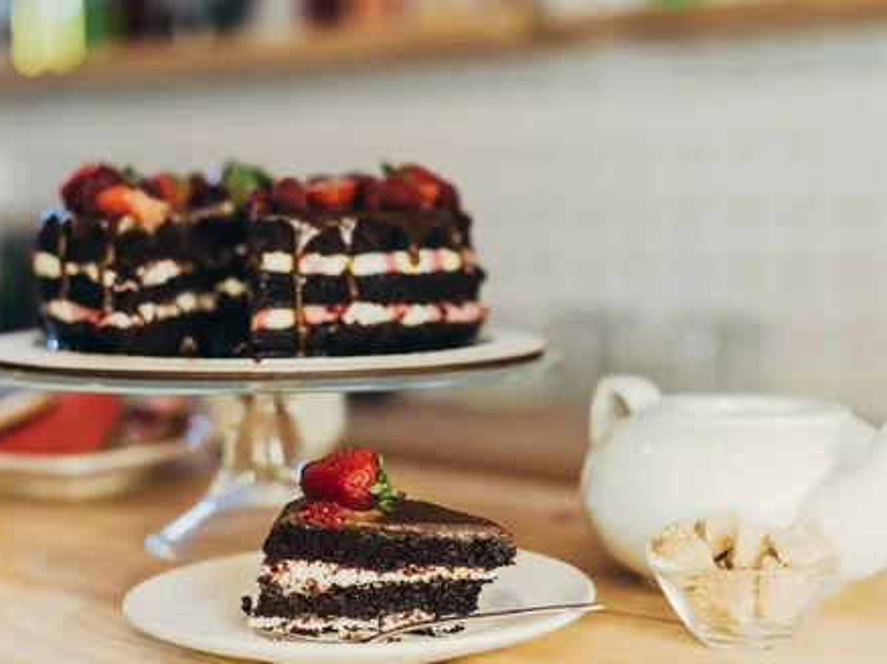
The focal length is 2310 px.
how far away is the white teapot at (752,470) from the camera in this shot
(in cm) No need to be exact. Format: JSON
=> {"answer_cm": 106}
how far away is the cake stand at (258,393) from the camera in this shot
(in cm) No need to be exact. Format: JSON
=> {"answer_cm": 122}
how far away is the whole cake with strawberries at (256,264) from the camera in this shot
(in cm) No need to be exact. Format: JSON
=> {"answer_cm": 127}
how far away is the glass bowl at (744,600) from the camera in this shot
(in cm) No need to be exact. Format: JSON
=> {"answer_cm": 98}
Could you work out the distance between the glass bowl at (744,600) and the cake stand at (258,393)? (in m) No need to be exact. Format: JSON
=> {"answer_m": 0.33}
